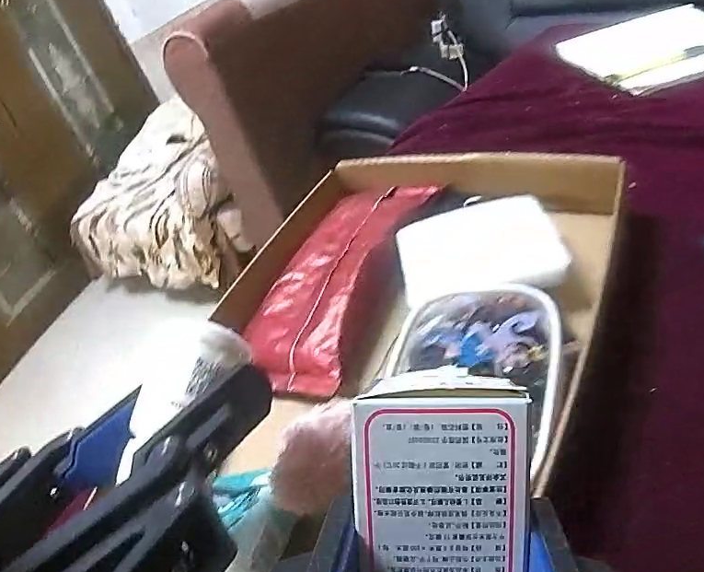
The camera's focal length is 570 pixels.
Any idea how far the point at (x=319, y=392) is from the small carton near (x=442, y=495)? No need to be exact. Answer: 18 cm
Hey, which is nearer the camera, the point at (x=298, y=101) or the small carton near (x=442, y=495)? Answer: The small carton near (x=442, y=495)
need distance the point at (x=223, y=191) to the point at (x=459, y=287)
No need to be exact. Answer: 138 cm
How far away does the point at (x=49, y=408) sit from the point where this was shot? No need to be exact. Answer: 207 cm
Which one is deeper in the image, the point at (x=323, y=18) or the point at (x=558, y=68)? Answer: The point at (x=323, y=18)
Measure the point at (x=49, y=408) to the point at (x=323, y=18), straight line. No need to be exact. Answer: 179 cm
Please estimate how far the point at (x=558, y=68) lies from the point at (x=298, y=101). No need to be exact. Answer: 96 cm
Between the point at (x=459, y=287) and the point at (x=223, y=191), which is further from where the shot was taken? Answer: The point at (x=223, y=191)
